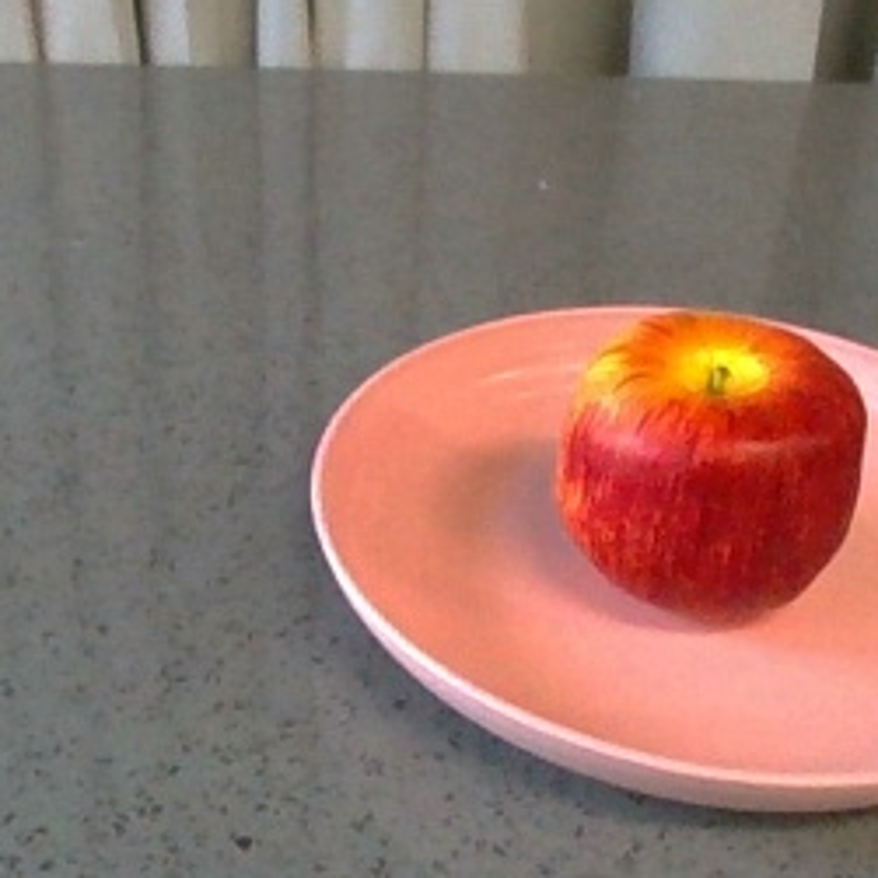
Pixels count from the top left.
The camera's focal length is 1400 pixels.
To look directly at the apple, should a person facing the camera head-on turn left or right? left
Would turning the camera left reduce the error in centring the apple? no
